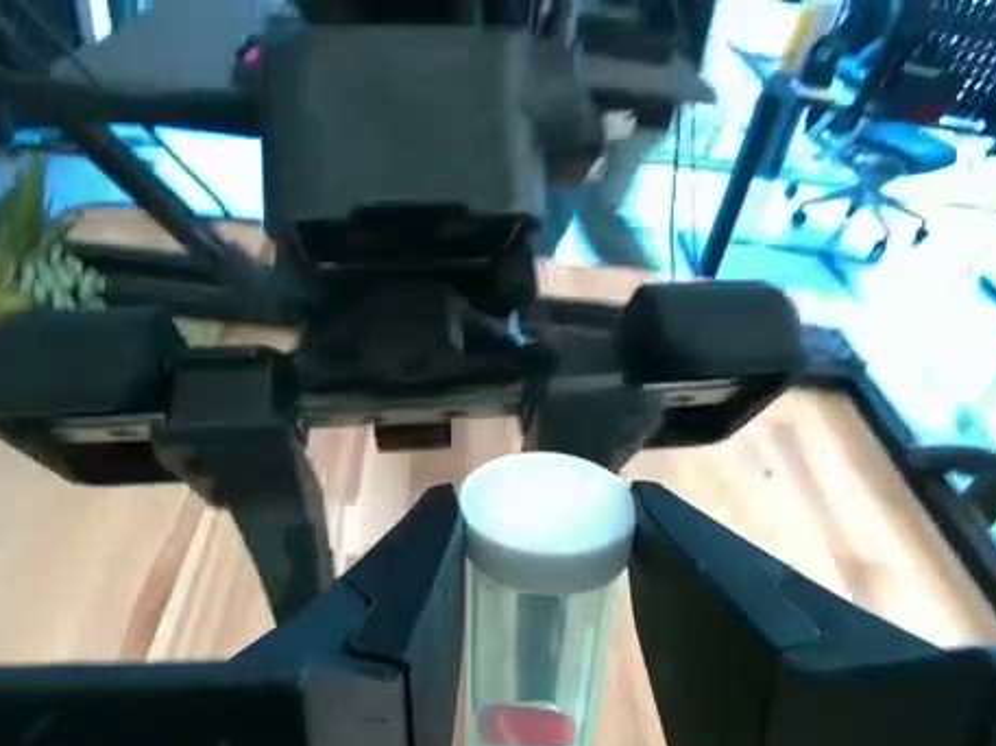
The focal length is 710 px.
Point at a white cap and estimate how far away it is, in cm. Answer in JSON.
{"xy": [543, 500], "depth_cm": 9.9}
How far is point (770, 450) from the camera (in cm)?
54.1
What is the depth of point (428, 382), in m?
0.17
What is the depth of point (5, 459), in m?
0.42
